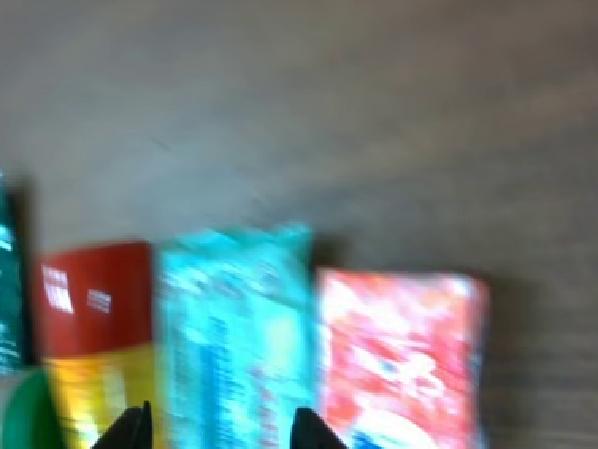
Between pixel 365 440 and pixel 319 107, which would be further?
pixel 319 107

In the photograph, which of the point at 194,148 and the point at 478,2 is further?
the point at 194,148

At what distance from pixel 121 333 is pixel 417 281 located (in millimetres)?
126

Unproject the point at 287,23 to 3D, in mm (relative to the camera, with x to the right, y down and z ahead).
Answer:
(-6, -92, 241)

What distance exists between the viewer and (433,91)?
207mm

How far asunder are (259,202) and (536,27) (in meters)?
0.125

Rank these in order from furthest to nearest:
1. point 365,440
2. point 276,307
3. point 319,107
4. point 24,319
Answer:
point 24,319, point 319,107, point 276,307, point 365,440

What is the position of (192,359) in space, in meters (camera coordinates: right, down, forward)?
(-0.046, 0.058, 0.215)

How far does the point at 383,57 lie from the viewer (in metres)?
0.218

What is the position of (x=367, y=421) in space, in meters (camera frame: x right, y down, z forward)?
(0.023, 0.069, 0.184)

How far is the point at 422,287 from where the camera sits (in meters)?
0.176

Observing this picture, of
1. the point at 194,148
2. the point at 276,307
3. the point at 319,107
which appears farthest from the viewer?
the point at 194,148

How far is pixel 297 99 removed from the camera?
0.774ft

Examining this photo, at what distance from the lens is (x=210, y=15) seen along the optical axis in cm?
26.4

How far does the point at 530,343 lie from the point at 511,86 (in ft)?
0.293

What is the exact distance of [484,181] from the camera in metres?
0.196

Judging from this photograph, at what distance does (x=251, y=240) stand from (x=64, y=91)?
0.646 ft

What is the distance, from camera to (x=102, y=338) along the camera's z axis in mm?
214

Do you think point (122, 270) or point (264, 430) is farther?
point (122, 270)

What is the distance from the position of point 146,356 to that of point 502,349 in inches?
5.55

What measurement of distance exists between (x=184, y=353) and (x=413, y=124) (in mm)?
132

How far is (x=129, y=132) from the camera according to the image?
0.288 m

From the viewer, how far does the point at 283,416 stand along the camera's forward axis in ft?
0.658
